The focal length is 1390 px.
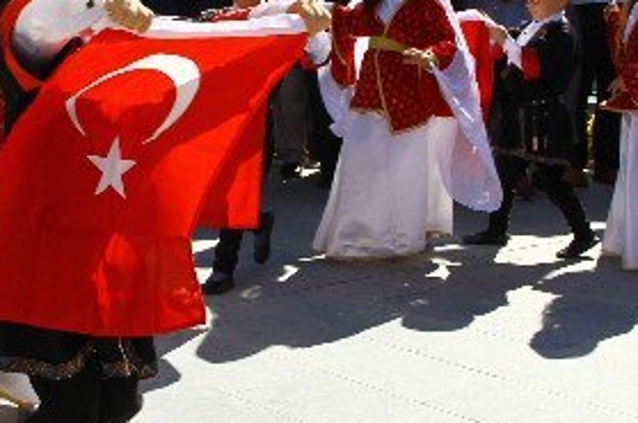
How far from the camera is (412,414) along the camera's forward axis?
181 inches

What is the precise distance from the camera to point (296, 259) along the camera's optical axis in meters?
6.86

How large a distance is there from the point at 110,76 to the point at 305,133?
6.00 meters

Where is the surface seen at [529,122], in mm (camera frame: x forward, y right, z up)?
(7413, 1111, 473)

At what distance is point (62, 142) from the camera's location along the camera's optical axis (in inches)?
124

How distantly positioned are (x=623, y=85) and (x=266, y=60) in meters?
3.91

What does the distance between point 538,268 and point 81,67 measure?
161 inches

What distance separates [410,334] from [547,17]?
99.5 inches

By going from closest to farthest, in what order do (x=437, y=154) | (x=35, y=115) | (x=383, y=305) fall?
(x=35, y=115), (x=383, y=305), (x=437, y=154)

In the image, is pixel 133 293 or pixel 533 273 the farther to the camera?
pixel 533 273

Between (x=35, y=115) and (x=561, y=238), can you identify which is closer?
(x=35, y=115)

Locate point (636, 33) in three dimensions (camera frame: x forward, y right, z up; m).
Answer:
(6.98, 1.58, 0.89)

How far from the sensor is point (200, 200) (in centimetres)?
339

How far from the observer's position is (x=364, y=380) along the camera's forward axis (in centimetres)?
495

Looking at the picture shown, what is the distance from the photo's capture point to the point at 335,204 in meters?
6.92

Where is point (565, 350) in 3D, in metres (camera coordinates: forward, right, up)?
(5.46, 0.96, -0.54)

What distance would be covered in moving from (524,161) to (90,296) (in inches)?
184

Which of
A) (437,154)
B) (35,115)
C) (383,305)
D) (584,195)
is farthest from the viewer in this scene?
(584,195)

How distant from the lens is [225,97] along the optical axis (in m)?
3.47

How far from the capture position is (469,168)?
7078 mm

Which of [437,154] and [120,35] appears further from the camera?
[437,154]

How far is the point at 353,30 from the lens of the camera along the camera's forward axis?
22.8 feet

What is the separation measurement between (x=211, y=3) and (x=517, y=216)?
2275 mm
